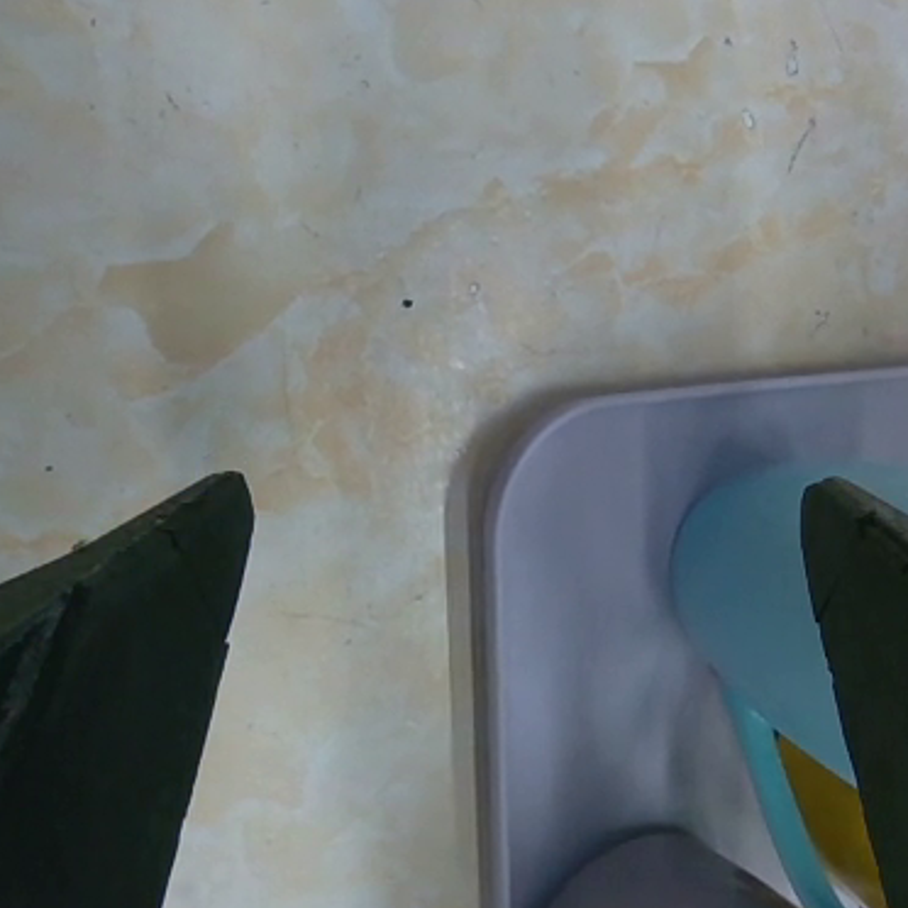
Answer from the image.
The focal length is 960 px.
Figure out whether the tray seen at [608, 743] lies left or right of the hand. right
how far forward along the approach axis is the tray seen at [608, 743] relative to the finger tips around 17 mm
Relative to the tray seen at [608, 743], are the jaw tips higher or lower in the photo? higher
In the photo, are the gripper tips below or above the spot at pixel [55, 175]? below
